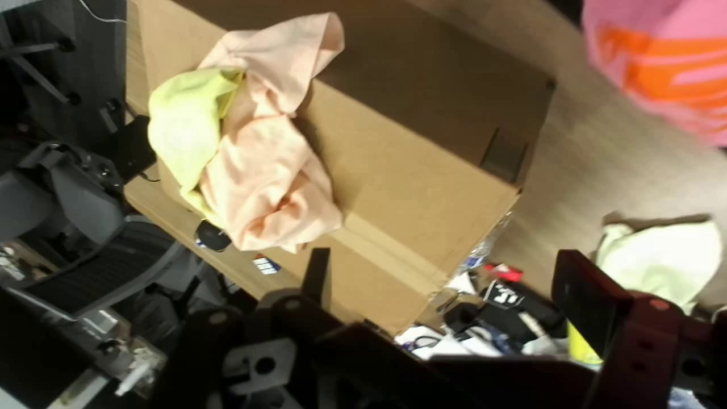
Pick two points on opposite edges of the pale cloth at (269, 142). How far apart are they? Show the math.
Actual size ≈ 23.9 cm
Edges: (269, 247), (271, 27)
Size in pixels = sqrt((271 - 269)^2 + (247 - 27)^2) = 220 px
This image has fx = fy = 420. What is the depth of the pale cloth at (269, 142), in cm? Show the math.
Depth = focal length * actual size / size in pixels = 420 * 23.9 / 220 = 45.6 cm
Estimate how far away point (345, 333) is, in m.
0.094
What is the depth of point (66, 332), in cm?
289.1
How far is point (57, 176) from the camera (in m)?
2.093
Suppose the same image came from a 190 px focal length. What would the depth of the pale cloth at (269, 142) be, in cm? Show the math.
Depth = focal length * actual size / size in pixels = 190 * 23.9 / 220 = 20.6 cm
